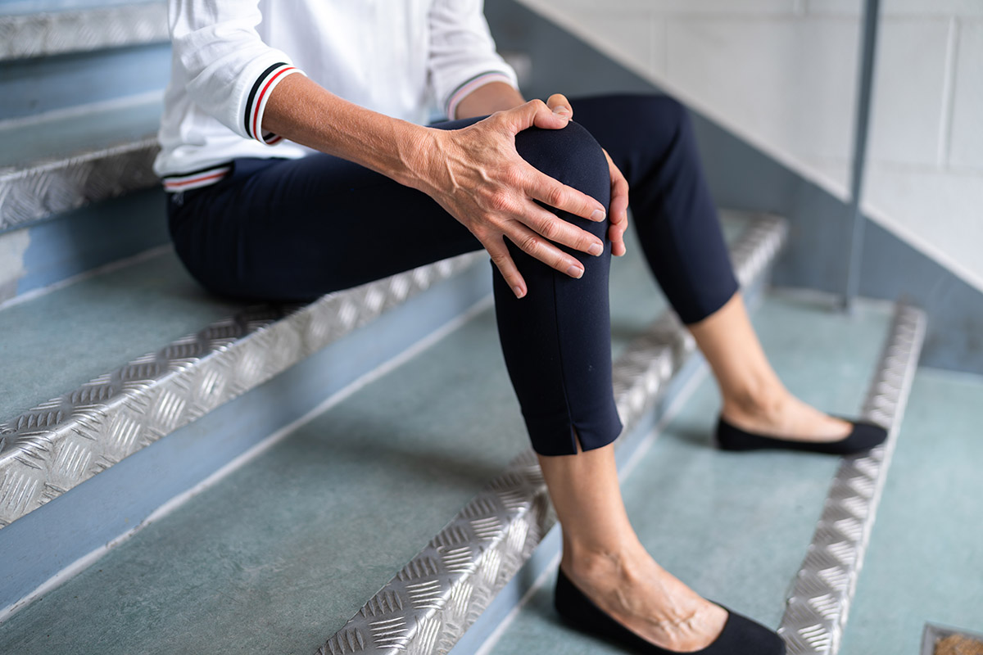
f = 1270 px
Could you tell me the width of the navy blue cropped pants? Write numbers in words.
Thirty-seven centimetres

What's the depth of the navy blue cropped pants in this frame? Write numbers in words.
One hundred thirty-four centimetres

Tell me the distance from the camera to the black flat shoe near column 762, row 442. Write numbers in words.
One hundred seventy-five centimetres

